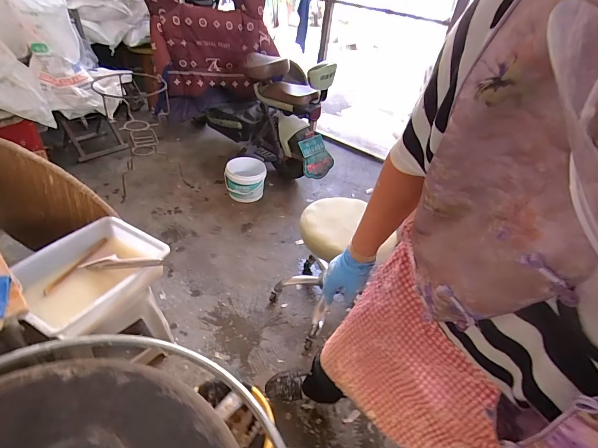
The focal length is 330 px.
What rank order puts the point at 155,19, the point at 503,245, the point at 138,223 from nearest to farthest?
the point at 503,245 → the point at 138,223 → the point at 155,19

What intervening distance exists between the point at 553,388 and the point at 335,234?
849mm

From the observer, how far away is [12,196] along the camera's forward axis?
1.153 m

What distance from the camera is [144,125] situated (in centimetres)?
180.6

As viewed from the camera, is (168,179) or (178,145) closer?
(168,179)

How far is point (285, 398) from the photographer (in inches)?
40.74

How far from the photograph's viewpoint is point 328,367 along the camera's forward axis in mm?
715

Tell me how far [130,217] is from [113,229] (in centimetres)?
68.6

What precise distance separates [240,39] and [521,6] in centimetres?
219.8

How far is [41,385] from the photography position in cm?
51.8

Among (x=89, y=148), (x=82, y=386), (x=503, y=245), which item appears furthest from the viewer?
(x=89, y=148)

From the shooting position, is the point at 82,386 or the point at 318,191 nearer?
the point at 82,386

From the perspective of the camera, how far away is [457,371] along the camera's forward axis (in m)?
0.545

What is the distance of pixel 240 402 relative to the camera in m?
0.574

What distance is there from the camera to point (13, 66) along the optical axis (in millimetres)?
1645

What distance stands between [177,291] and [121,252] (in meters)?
0.350

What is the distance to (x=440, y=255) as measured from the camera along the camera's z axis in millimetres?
304

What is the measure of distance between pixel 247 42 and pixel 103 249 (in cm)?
163.1

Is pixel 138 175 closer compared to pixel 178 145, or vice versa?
pixel 138 175

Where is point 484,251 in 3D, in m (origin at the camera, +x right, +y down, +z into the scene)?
(0.135, 0.020, 0.237)

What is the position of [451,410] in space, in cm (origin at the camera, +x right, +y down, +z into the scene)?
(25.4, 31.1, 54.5)

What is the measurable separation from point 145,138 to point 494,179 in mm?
1927

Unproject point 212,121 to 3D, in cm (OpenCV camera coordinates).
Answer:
(-62.7, -75.0, 238.4)
